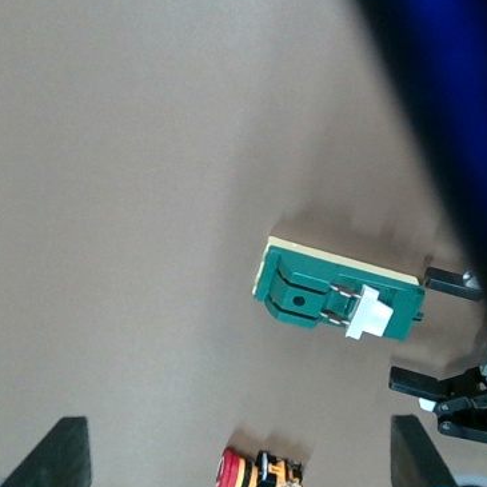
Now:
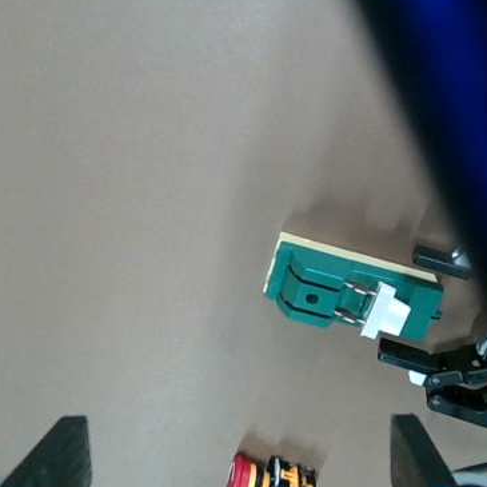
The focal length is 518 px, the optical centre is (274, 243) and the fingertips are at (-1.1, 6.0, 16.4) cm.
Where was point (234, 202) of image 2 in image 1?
[224, 207]
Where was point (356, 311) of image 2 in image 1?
[342, 313]
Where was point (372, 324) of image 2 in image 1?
[357, 325]
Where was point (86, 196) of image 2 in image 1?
[80, 200]
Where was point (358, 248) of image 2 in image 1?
[343, 252]
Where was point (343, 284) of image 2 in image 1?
[329, 287]
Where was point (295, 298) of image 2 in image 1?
[283, 300]
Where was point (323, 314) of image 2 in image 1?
[310, 315]
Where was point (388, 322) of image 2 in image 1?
[371, 323]
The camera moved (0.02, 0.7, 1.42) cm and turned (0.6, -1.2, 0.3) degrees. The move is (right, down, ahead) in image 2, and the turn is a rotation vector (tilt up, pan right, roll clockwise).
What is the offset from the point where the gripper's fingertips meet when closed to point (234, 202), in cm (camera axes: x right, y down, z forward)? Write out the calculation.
Same point in image 1: (224, 207)
Lens distortion: small
Corrected for the turn = (224, 207) rotated by (-0.6, 1.2, -0.3) degrees = (235, 213)
Parallax in y = 213 - 202 = 11 px
Pixels from centre = 213 - 243 = -30 px
Depth = (focal length * move down - pixels from centre * move ahead) / parallax = (518 * 0.7 - (-30) * 1.42) / 11 = (362.6 - (-42.6)) / 11 = 405.2 / 11 = 36.8 cm
Right of the camera = (x - centre x) * depth / focal length = (234 - 274) * 36.8 / 518 = -2.8 cm
Down from the camera = (y - centre y) * depth / focal length = (202 - 243) * 36.8 / 518 = -2.9 cm
From the fingertips = (right, down, depth) - fingertips = (-2.8, -2.9, 36.8) - (-1.1, 6.0, 16.4) = (-1.7, -8.9, 20.4) cm
If I closed now, would that point be between the fingertips? no
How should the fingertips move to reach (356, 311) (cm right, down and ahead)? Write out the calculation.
Same point in image 1: (342, 313)
Lens distortion: small
Corrected for the turn = (342, 313) rotated by (-0.6, 1.2, -0.3) degrees = (354, 318)
Parallax in y = 318 - 311 = 7 px, too small to triangulate
Depth: about 35.7 cm
Right of the camera = (x - centre x) * depth / focal length = (356 - 274) * 35.7 / 518 = 5.7 cm
Down from the camera = (y - centre y) * depth / focal length = (311 - 243) * 35.7 / 518 = 4.7 cm
From the fingertips = (right, down, depth) - fingertips = (5.7, 4.7, 35.7) - (-1.1, 6.0, 16.4) = (6.8, -1.3, 19.3) cm
If I closed now, would that point be between the fingertips? no
